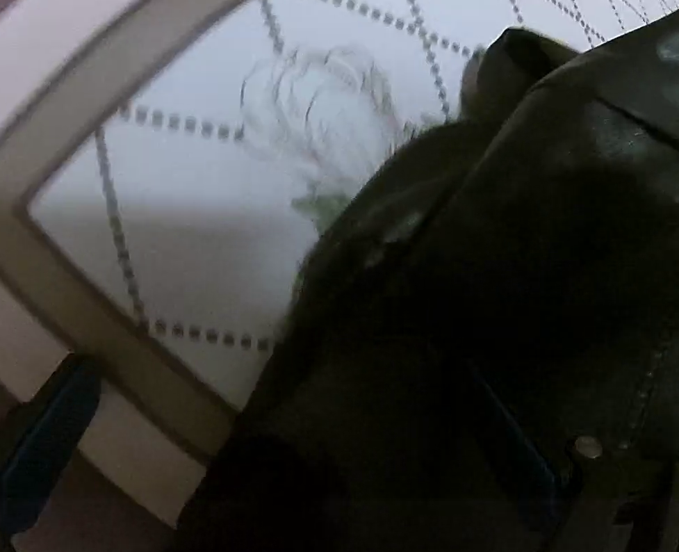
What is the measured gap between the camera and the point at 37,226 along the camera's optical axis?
0.100m

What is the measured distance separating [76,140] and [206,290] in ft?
0.198

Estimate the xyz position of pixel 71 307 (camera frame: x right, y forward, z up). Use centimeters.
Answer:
(-7.7, 10.5, -1.1)

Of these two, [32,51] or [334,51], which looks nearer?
[32,51]

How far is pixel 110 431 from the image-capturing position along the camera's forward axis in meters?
0.111

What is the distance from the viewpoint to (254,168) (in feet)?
0.402

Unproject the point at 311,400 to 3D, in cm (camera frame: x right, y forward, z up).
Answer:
(-0.7, 10.8, -3.3)

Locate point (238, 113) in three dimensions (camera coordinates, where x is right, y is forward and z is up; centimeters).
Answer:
(-3.0, 11.9, 4.9)

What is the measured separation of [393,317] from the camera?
0.377 feet

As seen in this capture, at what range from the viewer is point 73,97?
100 millimetres

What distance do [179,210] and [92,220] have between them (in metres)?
0.026

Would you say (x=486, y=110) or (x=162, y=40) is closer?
(x=162, y=40)

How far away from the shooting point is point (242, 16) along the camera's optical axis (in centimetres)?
11.7

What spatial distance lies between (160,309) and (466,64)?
0.144 meters

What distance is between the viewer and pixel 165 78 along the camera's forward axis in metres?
0.110

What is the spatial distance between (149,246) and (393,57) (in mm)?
106

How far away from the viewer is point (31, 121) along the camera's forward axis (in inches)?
3.77

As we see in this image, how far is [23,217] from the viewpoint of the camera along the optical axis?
0.321ft

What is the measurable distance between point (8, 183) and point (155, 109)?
0.051 metres

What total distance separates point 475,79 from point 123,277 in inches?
5.80
